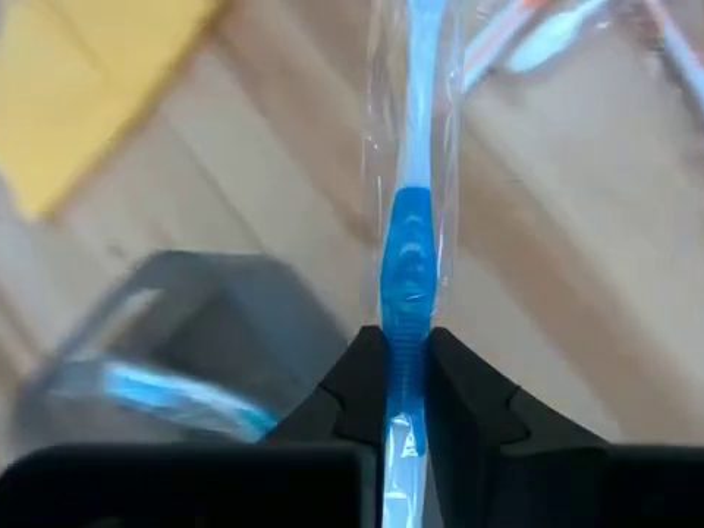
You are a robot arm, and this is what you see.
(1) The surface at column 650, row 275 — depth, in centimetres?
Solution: 21 centimetres.
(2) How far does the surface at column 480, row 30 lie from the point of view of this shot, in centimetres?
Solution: 22 centimetres.
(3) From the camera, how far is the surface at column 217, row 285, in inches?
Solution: 11 inches.
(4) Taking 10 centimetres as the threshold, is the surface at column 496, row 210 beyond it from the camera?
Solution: Yes.
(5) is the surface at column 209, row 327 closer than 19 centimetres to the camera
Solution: No.
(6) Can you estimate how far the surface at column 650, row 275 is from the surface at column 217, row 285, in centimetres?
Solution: 22 centimetres.
